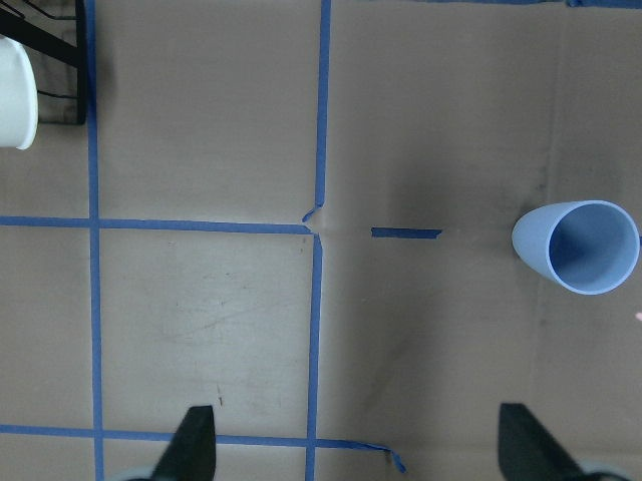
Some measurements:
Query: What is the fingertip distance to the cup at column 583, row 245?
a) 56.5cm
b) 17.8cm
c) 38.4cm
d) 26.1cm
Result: c)
